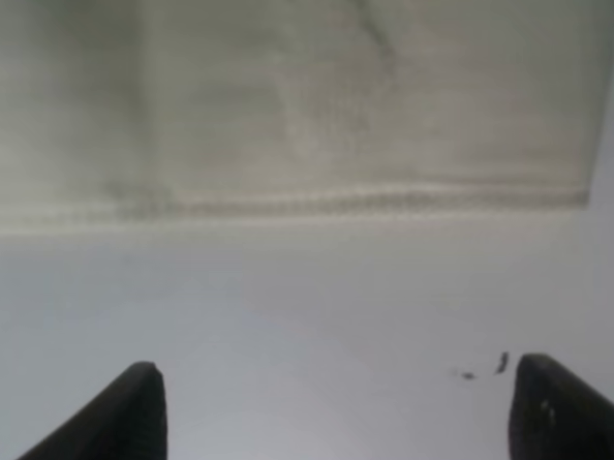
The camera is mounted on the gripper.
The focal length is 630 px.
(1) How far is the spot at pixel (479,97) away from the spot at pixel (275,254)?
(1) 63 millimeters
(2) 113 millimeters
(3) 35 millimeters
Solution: 1
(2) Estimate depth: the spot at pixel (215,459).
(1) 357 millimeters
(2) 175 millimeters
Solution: 2
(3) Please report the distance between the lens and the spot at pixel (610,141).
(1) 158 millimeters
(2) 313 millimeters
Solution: 1
